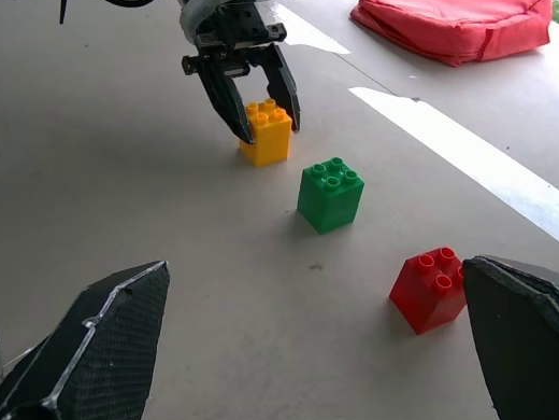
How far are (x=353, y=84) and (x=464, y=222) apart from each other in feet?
0.681

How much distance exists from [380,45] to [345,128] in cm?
19.5

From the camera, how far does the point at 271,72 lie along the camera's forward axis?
0.357m

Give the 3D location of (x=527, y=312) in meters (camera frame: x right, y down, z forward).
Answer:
(0.043, 0.018, 0.072)

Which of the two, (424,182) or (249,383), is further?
(424,182)

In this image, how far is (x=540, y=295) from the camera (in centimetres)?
7.2

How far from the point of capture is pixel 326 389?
0.715 feet

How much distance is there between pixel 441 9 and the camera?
1.793 ft

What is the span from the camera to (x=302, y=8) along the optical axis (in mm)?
593

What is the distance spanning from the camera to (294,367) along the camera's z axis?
0.225 m

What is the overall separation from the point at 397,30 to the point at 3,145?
17.66 inches

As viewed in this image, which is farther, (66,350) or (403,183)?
(403,183)

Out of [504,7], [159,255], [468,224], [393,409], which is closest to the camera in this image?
[393,409]

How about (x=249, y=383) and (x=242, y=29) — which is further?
(x=242, y=29)

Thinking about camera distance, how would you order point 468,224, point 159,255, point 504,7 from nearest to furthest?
point 159,255, point 468,224, point 504,7

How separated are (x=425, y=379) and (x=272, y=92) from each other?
253mm

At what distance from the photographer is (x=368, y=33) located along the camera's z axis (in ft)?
1.807

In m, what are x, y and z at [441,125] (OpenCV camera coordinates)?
(0.157, -0.082, 0.413)

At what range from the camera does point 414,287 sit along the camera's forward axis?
24.2 centimetres

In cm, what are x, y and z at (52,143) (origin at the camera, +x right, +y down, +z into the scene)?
(-18.4, -5.3, 34.3)

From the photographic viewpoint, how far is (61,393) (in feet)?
0.184

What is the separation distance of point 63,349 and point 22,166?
31.1 centimetres

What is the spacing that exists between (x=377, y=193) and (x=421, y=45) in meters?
0.271
